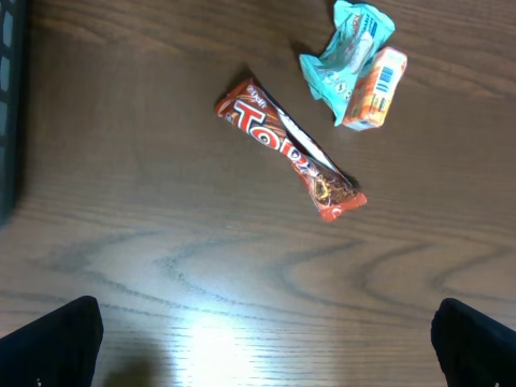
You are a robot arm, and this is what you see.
With respect to the gripper, is the red chocolate bar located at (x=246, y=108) located on the left or on the right?
[1] right [2] left
2
how far in front of the tool tip is the red chocolate bar, along the approach
[1] 5.1 inches [2] 10.1 inches
2
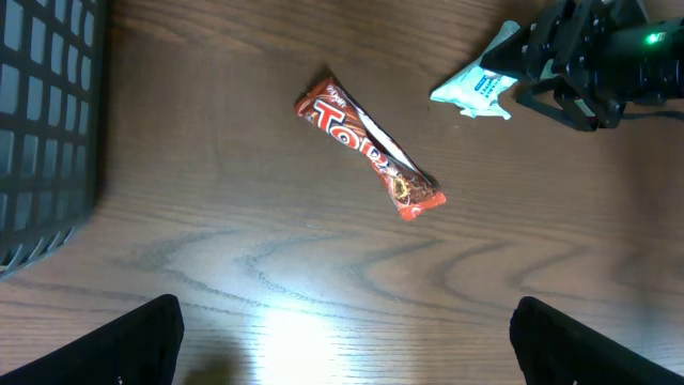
With respect to the gripper, is the red chocolate bar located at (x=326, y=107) located on the left or on the right?
[1] left [2] right
1
how far in front of the tool tip is the red chocolate bar, along the approach
[1] 22.1 inches [2] 48.4 inches [3] 106.0 inches [4] 10.1 inches
4
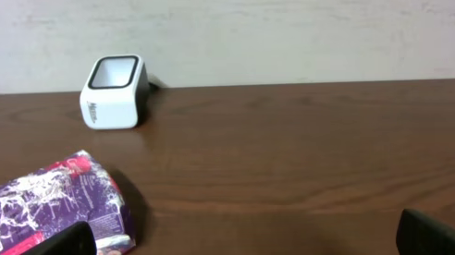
With respect to the gripper, is the purple packet located on the left or on the right?
[1] left [2] right
1
how far in front of the tool tip is the purple packet, along the approach
[1] 10.2 inches [2] 4.7 inches [3] 22.1 inches [4] 2.2 inches
2
